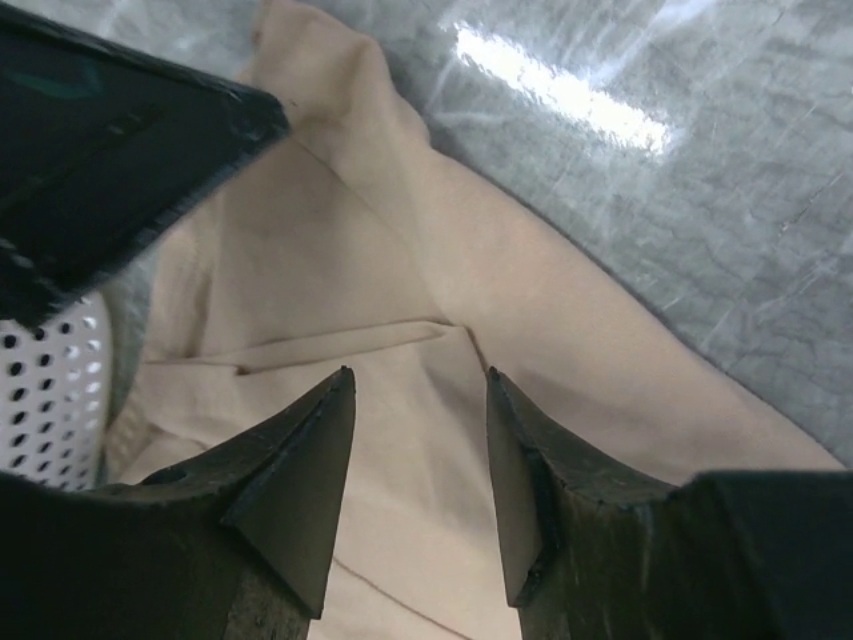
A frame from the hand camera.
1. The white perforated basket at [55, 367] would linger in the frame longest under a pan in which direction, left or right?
left
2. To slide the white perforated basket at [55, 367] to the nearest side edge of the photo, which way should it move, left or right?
left
